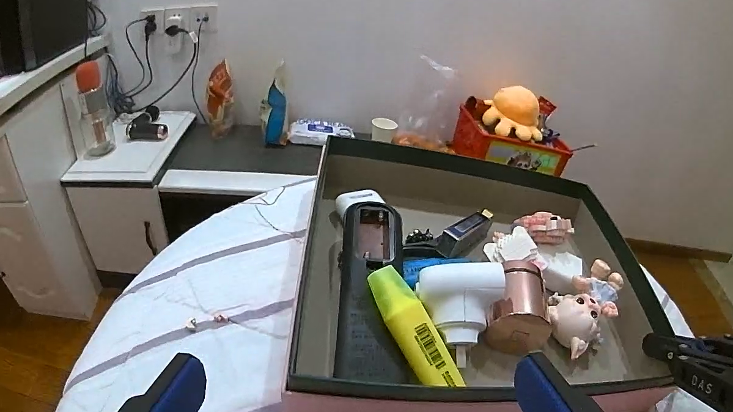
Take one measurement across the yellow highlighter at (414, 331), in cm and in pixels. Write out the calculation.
Physical span ≈ 2.5 cm
Edge pixels: (396, 342), (432, 321)
Span in the image = √((432 − 396)² + (342 − 321)²) = 42 px
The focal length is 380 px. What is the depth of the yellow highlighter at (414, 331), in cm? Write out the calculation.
Depth = focal length × physical span ÷ span in the image = 380 × 2.5 ÷ 42 = 22.6 cm
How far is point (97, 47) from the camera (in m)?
0.804
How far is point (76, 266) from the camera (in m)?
0.882
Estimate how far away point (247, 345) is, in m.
0.226
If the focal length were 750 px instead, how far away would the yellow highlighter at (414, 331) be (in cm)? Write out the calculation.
Depth = focal length × physical span ÷ span in the image = 750 × 2.5 ÷ 42 = 44.6 cm
